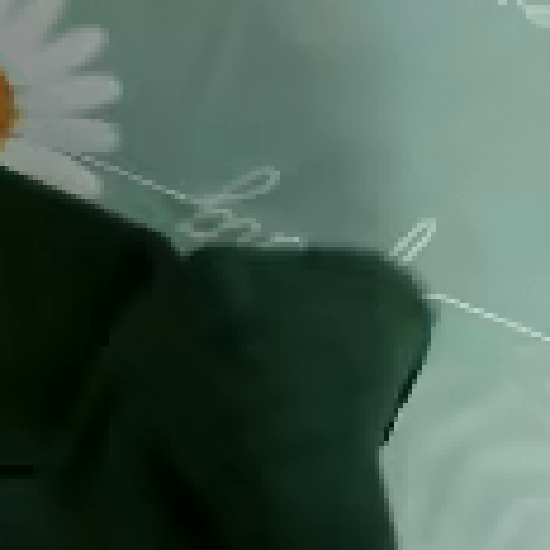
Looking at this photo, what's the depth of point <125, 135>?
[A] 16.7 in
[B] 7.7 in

[A]

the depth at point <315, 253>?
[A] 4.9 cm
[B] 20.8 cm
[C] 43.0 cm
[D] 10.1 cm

[C]

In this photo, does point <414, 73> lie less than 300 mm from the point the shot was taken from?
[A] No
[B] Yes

[A]

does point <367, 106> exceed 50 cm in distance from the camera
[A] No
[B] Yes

[A]

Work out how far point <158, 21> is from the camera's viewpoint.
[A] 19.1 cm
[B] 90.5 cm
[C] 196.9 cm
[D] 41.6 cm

[D]

